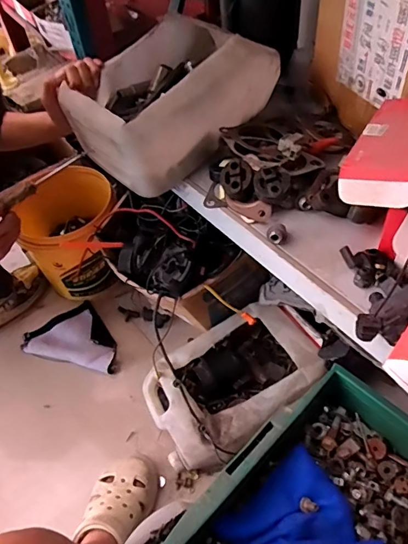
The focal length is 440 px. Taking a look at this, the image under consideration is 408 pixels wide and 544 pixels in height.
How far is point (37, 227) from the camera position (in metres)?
1.23

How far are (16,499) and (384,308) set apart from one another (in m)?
0.87

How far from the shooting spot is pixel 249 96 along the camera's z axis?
28.57 inches

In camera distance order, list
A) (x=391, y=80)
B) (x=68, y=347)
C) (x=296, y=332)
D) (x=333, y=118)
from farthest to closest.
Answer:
(x=68, y=347) → (x=296, y=332) → (x=333, y=118) → (x=391, y=80)

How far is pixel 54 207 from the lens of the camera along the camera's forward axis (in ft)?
3.96

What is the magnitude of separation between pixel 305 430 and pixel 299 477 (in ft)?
0.24

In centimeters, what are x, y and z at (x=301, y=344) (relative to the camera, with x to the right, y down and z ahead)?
(19.4, 14.4, 87.1)

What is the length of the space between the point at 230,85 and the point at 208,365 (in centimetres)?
54.2

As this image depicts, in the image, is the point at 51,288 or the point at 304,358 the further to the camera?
the point at 51,288

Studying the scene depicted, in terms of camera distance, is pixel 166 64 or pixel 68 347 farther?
pixel 68 347

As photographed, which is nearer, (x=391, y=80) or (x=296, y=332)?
(x=391, y=80)

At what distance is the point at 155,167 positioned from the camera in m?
0.68

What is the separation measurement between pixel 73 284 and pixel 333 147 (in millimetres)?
679

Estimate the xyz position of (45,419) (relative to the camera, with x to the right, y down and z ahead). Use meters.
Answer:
(-0.356, 0.333, 0.982)

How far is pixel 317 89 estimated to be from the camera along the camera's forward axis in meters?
0.78

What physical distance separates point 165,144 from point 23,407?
688 millimetres

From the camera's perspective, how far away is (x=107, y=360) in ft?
3.37

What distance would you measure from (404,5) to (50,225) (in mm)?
999

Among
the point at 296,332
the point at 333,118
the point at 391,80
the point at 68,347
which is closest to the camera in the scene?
the point at 391,80

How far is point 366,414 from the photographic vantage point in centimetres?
65.0

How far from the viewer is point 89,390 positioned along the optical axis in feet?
3.32

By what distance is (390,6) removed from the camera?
0.55 meters

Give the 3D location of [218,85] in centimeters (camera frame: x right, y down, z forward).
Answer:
(2.2, -28.6, 66.9)
